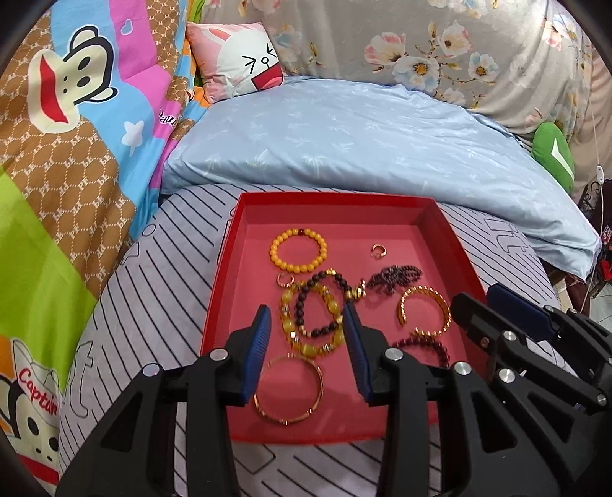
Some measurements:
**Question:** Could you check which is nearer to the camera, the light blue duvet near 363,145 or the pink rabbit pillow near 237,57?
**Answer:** The light blue duvet

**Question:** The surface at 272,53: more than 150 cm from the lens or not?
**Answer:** No

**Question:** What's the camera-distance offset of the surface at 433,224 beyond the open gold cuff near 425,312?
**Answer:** Approx. 5.1 cm

